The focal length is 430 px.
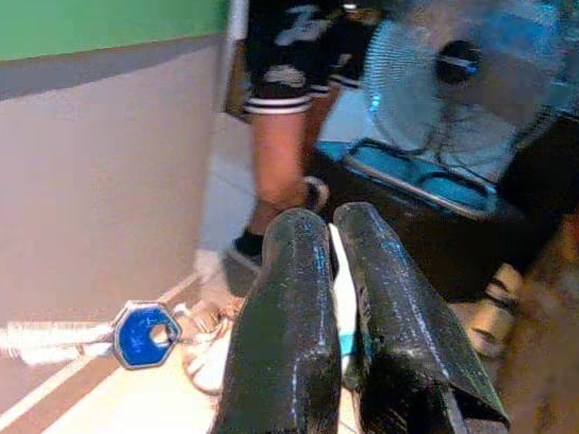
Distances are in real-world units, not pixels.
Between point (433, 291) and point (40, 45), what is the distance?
48.9 centimetres

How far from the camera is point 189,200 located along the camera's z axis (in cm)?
82.9

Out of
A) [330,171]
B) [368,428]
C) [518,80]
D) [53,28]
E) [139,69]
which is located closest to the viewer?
[368,428]

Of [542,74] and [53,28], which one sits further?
[542,74]

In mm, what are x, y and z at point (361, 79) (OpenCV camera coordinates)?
(140, -268, 823)

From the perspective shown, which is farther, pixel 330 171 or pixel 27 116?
pixel 330 171

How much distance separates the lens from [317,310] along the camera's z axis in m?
0.063

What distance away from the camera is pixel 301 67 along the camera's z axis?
69.7 centimetres

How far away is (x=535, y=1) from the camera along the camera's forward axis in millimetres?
839

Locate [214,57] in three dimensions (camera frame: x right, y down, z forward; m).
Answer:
(-0.120, -0.255, 0.680)

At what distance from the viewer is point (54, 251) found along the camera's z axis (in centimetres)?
59.6

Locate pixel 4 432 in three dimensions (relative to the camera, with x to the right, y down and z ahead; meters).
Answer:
(-0.439, 0.332, 0.679)

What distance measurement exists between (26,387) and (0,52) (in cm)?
53.3

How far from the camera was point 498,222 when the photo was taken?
1012 millimetres

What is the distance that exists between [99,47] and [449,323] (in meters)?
0.531

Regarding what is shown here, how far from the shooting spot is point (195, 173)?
31.65 inches

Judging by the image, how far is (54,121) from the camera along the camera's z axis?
19.47 inches

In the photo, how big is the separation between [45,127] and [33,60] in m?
0.080

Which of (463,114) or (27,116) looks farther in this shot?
(463,114)

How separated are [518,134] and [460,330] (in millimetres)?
991

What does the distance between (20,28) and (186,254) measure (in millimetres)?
571

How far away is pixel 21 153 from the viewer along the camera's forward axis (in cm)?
48.0

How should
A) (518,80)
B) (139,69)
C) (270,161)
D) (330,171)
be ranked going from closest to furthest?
(139,69) → (270,161) → (518,80) → (330,171)
